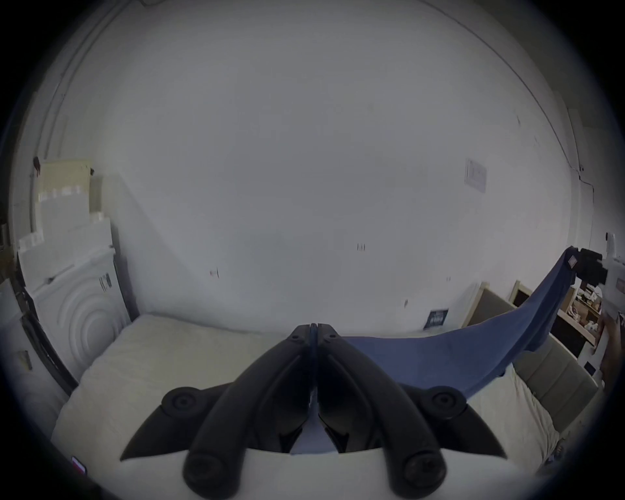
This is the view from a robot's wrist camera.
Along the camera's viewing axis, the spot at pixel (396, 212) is 76.0 centimetres out.
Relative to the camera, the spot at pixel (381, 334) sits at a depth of 94.8 centimetres.
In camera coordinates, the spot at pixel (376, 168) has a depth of 69.9 centimetres.
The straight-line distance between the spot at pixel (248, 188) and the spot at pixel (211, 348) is 68.1 centimetres.
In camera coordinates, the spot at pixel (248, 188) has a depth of 68.8 centimetres.
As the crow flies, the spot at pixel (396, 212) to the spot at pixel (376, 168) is 21.6 centimetres.
